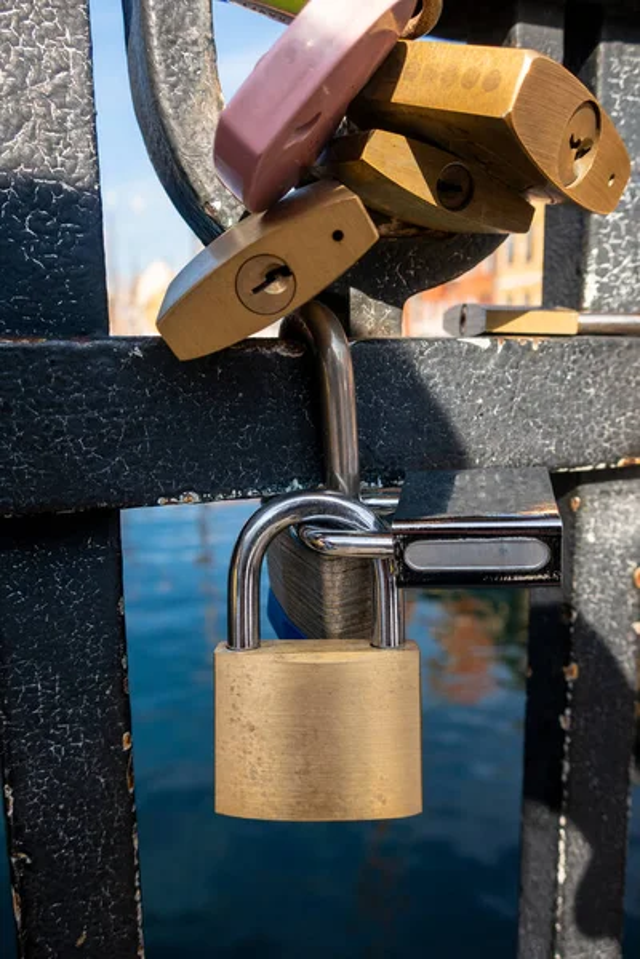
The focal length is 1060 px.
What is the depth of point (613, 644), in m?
0.297
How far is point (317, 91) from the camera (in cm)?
18.6
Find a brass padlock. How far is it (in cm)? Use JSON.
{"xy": [290, 558], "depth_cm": 24.5}
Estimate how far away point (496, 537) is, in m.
0.199
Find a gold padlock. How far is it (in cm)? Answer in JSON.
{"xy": [314, 697], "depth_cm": 21.9}
